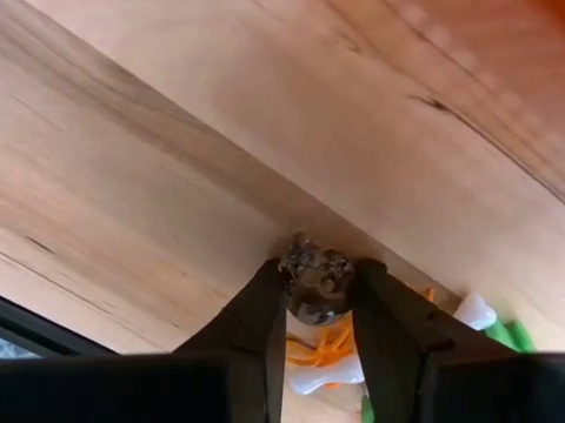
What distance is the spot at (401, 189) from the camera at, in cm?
It's about 9.3 centimeters away.
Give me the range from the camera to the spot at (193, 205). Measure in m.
About 0.102 meters.
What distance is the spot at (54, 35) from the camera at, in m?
Estimated at 0.084 meters.
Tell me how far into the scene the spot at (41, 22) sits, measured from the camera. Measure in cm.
8.3 centimeters from the camera.
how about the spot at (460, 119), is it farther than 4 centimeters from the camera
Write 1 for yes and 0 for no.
1
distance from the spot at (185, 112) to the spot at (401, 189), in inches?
They're about 2.2 inches apart.
